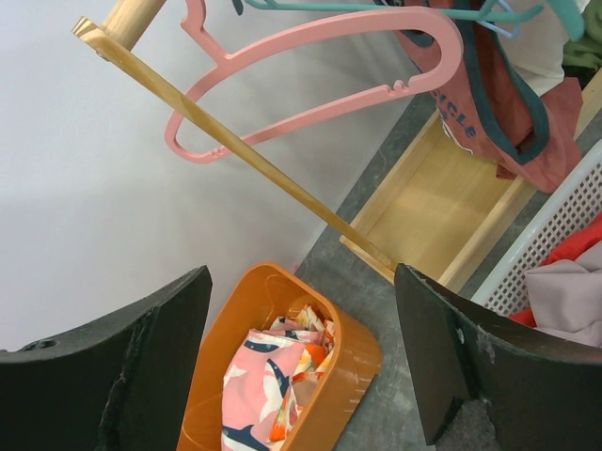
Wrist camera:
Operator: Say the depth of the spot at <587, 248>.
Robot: About 44.7 cm from the camera.
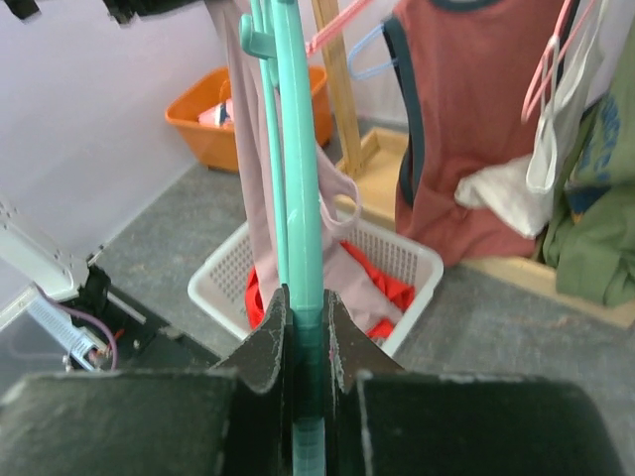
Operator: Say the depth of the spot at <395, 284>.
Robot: About 61.9 cm from the camera.
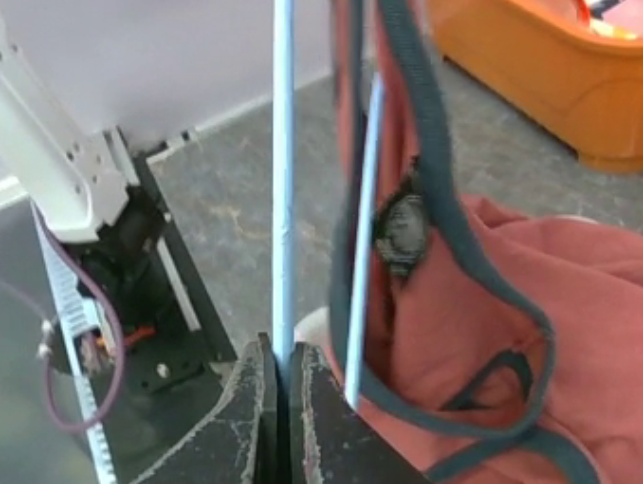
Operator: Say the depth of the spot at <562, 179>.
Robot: About 75.5 cm from the camera.
